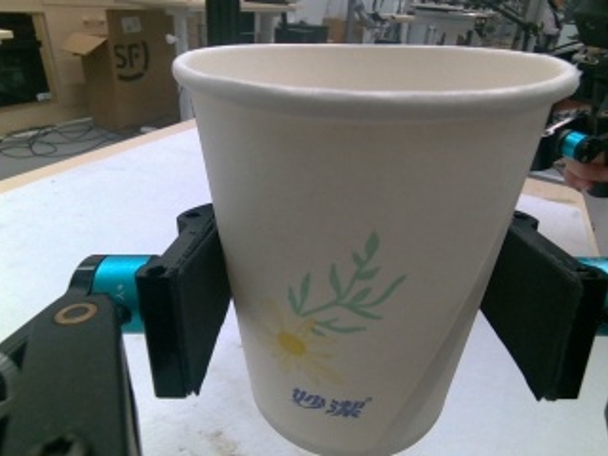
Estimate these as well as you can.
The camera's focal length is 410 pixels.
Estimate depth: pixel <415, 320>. 7.0 cm.
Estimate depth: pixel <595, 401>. 22.0 cm.
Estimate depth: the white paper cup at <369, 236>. 6.0 cm.
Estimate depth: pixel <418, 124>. 5.1 cm.
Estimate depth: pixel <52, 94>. 247.5 cm.
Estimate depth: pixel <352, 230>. 6.0 cm.
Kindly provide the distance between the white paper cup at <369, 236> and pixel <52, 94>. 295.4 cm.
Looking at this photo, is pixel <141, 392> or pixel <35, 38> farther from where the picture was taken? Pixel <35, 38>.
